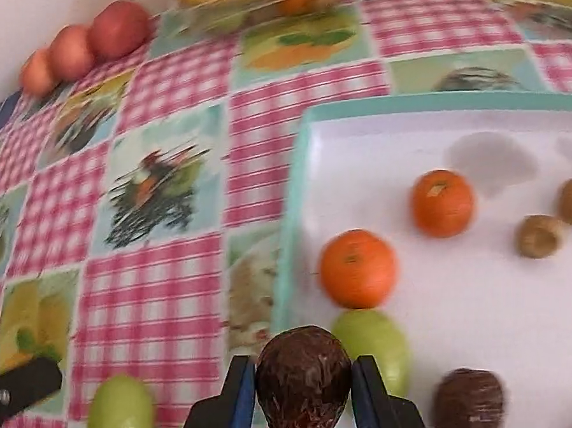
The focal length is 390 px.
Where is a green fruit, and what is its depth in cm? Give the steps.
Location: (362, 331)
Edges: (342, 313), (408, 373)
Span in the image = √((408 − 342)² + (373 − 313)²) = 89 px
True span ≈ 4.0 cm
Distance from the camera = focal length × true span / span in the image = 390 × 4.0 / 89 = 17.5 cm
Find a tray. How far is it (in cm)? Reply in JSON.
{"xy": [486, 302], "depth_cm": 18.5}
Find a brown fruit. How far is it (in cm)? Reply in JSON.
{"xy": [302, 376], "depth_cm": 11.8}
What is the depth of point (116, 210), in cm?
29.2
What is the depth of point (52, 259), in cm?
29.4
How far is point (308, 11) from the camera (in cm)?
32.5
